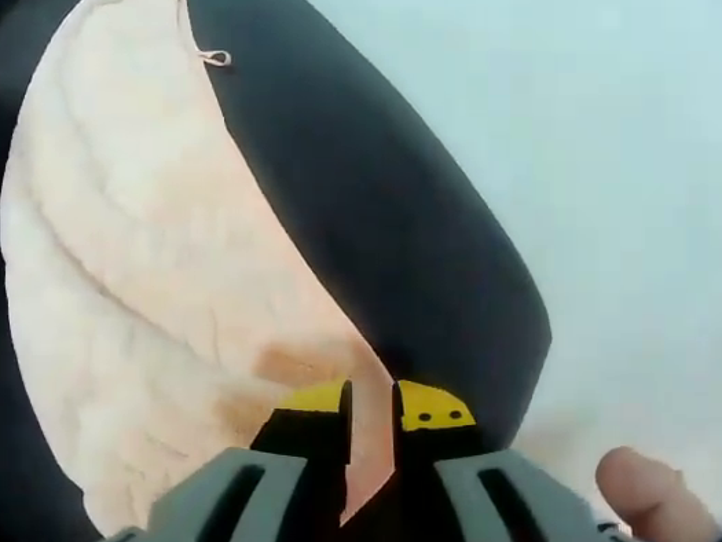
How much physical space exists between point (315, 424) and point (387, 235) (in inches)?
6.15

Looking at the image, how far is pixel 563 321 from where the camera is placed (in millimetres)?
319

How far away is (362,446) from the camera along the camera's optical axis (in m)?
0.130

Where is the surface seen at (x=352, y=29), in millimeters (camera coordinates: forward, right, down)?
(389, -22, -433)

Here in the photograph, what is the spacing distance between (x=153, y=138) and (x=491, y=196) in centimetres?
37.1

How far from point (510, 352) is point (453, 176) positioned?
218 mm

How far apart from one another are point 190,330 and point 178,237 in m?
0.048

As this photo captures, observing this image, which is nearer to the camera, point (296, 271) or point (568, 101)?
point (296, 271)

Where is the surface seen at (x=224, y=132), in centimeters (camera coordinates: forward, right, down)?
(16.6, -9.5, -9.2)

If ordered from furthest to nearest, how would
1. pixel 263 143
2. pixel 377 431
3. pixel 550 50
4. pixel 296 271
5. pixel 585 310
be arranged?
pixel 585 310 > pixel 550 50 > pixel 263 143 > pixel 296 271 > pixel 377 431

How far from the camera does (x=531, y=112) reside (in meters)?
0.267

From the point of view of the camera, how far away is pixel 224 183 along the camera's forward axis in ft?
0.499

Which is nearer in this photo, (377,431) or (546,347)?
(377,431)

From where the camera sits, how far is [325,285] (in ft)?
0.543

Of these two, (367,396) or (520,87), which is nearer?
(367,396)

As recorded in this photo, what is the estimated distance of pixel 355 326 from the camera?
0.539 ft

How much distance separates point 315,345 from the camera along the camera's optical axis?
0.475 ft

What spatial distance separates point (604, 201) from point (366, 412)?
33.2cm

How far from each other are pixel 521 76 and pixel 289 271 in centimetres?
34.7

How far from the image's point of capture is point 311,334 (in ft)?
0.480

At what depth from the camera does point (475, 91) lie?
305 millimetres

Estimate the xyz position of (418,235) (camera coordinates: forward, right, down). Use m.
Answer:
(0.237, 0.048, -0.029)

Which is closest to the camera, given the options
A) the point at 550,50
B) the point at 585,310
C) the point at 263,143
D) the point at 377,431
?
the point at 377,431
